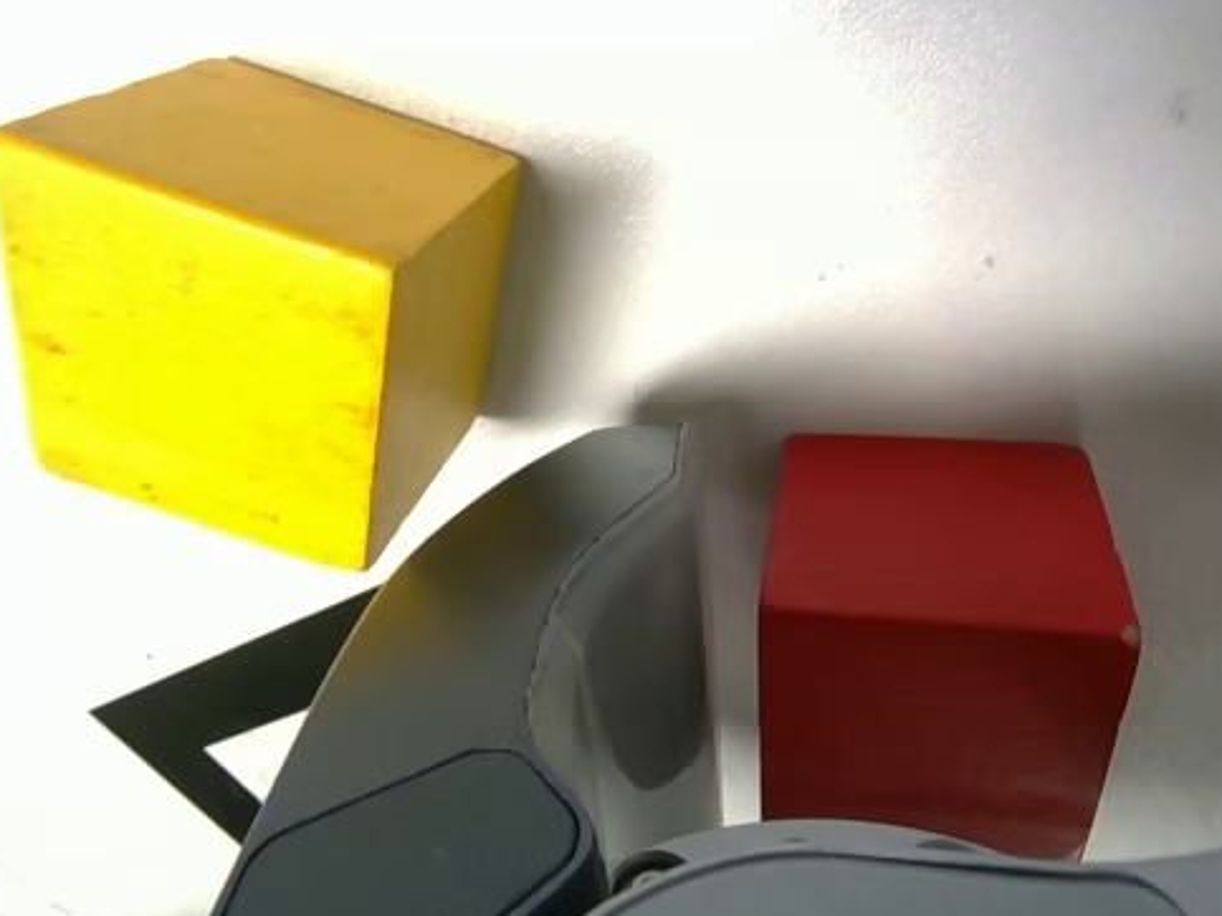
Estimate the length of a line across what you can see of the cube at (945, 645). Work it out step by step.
Actual size ≈ 4.0 cm
Edges: (760, 637), (1137, 654)
Apparent size = √((1137 - 760)² + (654 - 637)²) = 377 px
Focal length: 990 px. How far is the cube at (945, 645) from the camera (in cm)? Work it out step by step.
Distance = focal length · actual size / apparent size = 990 · 4.0 / 377 = 10.5 cm
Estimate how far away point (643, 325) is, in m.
0.13
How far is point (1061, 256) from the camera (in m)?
0.12
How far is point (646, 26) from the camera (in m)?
0.11
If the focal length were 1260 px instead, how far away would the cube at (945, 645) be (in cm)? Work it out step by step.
Distance = focal length · actual size / apparent size = 1260 · 4.0 / 377 = 13.4 cm
